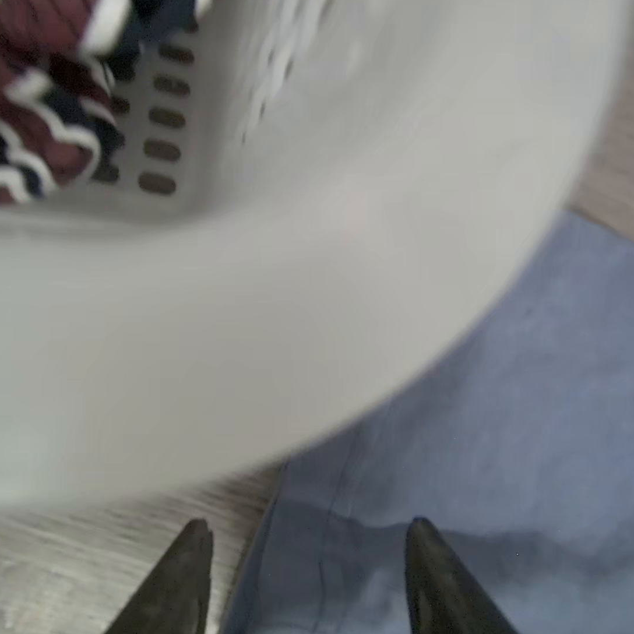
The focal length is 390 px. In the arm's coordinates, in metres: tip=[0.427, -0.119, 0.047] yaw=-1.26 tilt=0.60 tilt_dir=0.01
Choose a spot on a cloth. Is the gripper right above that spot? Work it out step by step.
Cloth: pixel (619, 448)
Where the gripper would land: (277, 504)
Error right in the picture ≈ 0.128 m
Error up in the picture ≈ 0.012 m
Picture right, in the arm's axes = (cos(yaw), sin(yaw)) = (cos(-1.26), sin(-1.26)) = (0.306, -0.952)
Picture up, in the arm's axes = (-sin(yaw), cos(yaw)) = (0.952, 0.306)
Move = error right * picture right + error up * picture up = 0.128 * (0.306, -0.952) + 0.012 * (0.952, 0.306) = (0.051, -0.118) m
New position = tip + move = (0.427, -0.119) + (0.051, -0.118) = (0.478, -0.237) m
Distance to move = sqrt(0.051^2 + (-0.118)^2) = 0.129 m
Lined up (within 0.02 m)? 0.129 >= 0.02, so no
